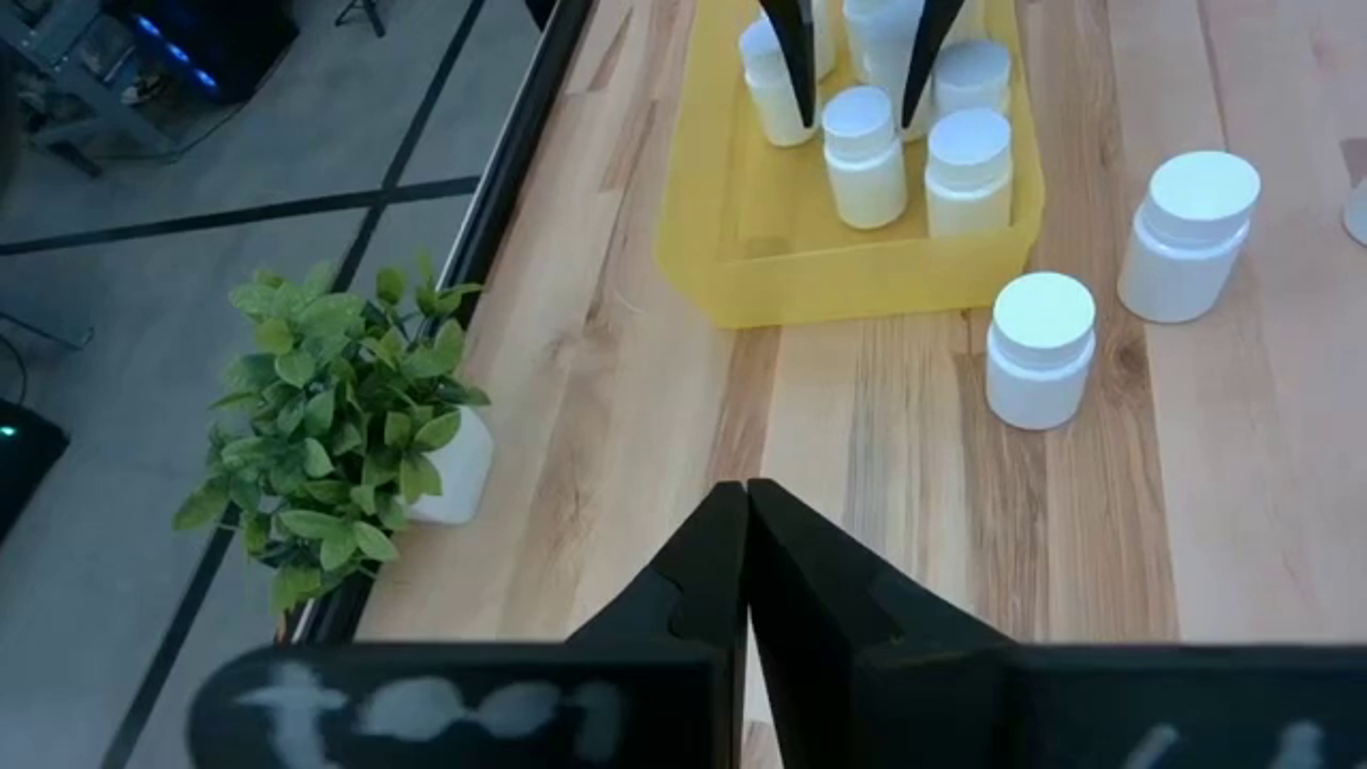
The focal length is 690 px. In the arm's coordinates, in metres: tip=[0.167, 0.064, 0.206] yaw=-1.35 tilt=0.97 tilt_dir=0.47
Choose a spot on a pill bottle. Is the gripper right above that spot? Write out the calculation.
Pill bottle: at (970, 171)
Going straight down, the gripper lands at: (893, 714)
Gap right in the image ≈ 0.075 m
Gap up in the image ≈ 0.211 m
Image right, in the arm's axes = (cos(yaw), sin(yaw)) = (cos(-1.35), sin(-1.35)) = (0.219, -0.976)
Image up, in the arm's axes = (-sin(yaw), cos(yaw)) = (0.976, 0.219)
Move = gap right × image right + gap up × image up = 0.075 × (0.219, -0.976) + 0.211 × (0.976, 0.219) = (0.222, -0.027) m
Goal = tip + move = (0.167, 0.064) + (0.222, -0.027) = (0.389, 0.037) m
Length of the move = √(0.222² + (-0.027)²) = 0.224 m
Lined up (within 0.02 m)? 0.224 ≥ 0.02, so no
